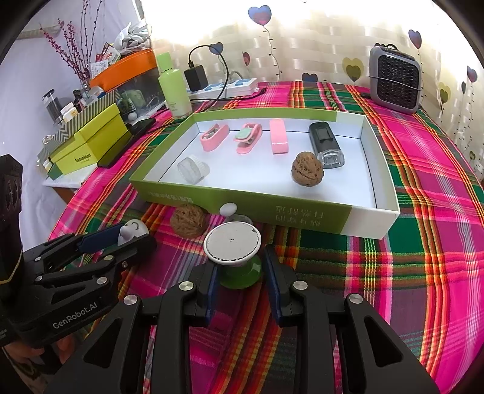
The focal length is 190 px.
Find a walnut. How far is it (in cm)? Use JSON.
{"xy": [306, 170], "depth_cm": 14.5}
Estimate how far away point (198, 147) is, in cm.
24.5
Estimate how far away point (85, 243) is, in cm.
12.5
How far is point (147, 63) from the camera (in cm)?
40.0
